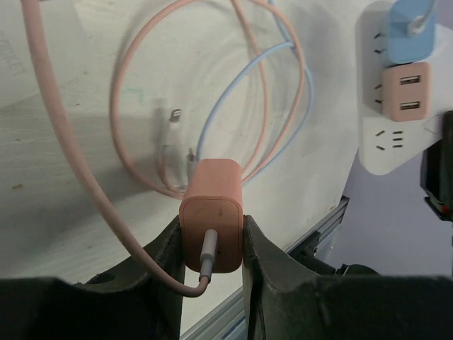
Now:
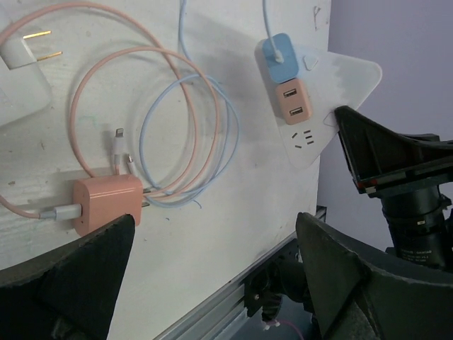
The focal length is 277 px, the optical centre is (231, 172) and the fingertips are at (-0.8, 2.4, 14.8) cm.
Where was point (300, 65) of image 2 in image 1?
[435, 46]
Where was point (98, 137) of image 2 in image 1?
[144, 117]
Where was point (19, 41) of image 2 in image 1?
out of view
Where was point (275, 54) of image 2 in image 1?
[417, 21]
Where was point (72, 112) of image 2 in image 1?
[118, 81]
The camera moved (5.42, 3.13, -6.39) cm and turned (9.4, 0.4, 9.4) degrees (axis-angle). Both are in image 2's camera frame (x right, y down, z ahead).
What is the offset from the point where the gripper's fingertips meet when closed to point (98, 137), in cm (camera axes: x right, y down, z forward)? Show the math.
In image 1: (144, 117)
Lens distortion: small
Without the rotation = (144, 117) rotated by (-9.4, -0.4, -9.4) degrees = (139, 178)
Shift in x = 139 − 98 = 41 px
Pixels from centre = 139 − 231 = -92 px
Depth = (focal length × move right − pixels from centre × move ahead) ÷ shift = (277 × 5.42 − (-92) × (-6.39)) ÷ 41 = (1501.34 − 587.88) ÷ 41 = 913.46 ÷ 41 = 22.3 cm
Right of the camera ≈ -10.8 cm
Down from the camera ≈ -2.9 cm
From the fingertips = (right, down, depth) − fingertips = (-10.8, -2.9, 22.3) − (-0.8, 2.4, 14.8) = (-10.0, -5.3, 7.5) cm
Between the fingers? no
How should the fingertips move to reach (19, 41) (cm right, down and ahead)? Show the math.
In image 1: out of view, so can't triangulate
Depth by eye ≈ 15.7 cm
Right of the camera ≈ -12.2 cm
Down from the camera ≈ -7.5 cm
From the fingertips = (right, down, depth) − fingertips = (-12.2, -7.5, 15.7) − (-0.8, 2.4, 14.8) = (-11.4, -9.9, 0.9) cm
Between the fingers? no
